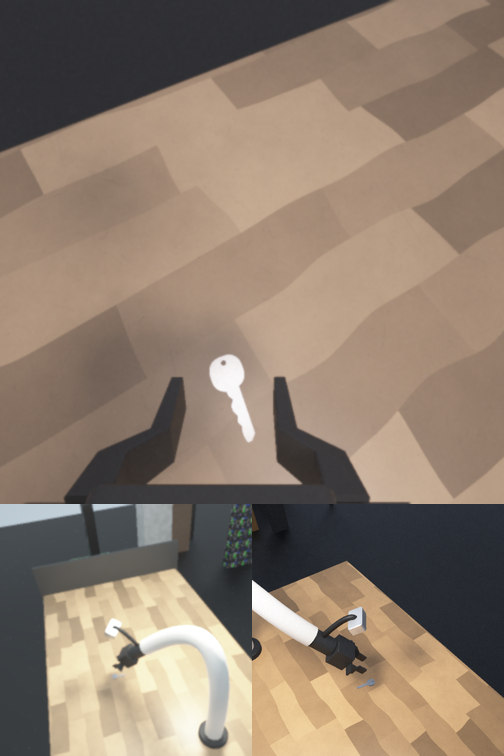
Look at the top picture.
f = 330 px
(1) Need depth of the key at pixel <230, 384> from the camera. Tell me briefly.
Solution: Looks like 21.7 centimeters.
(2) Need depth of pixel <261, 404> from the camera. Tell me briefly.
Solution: Looks like 21.6 centimeters.
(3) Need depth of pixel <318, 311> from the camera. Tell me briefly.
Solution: Looks like 24.3 centimeters.
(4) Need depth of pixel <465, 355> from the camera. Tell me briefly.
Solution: Looks like 23.5 centimeters.
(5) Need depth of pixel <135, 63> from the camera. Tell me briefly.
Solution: Looks like 146.8 centimeters.
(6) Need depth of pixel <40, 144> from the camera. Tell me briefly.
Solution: Looks like 29.2 centimeters.
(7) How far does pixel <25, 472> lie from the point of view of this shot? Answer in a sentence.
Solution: I'd say 19.5 centimeters.
